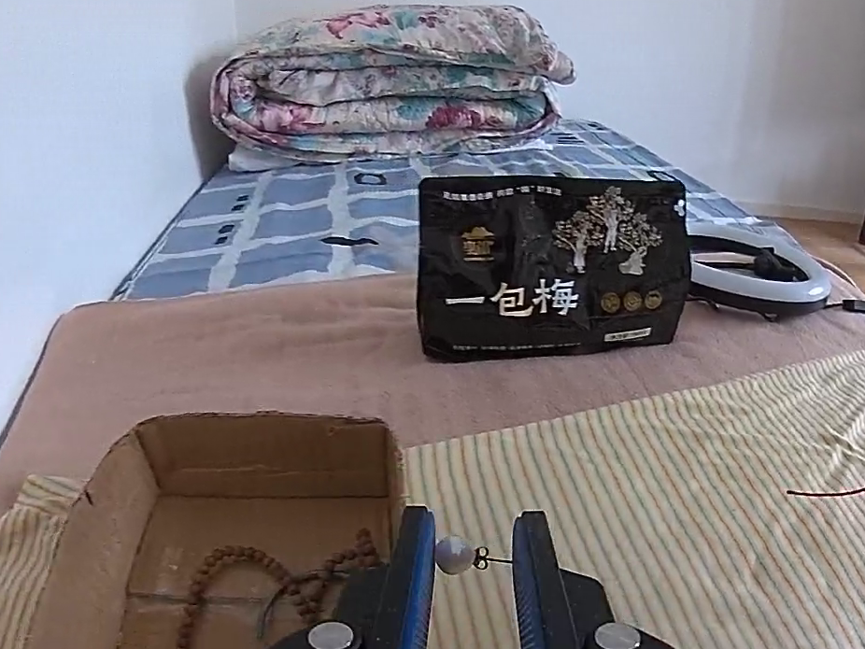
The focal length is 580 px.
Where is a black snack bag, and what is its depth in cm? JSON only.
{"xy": [546, 269], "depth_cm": 46.5}
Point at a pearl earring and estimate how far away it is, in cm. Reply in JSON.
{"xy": [455, 554], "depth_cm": 11.8}
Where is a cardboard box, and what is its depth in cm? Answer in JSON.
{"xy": [271, 437], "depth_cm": 31.7}
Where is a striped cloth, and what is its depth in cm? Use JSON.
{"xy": [747, 540], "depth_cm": 32.3}
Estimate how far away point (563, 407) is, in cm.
43.5
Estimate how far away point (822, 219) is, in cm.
194.2
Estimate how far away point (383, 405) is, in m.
0.432
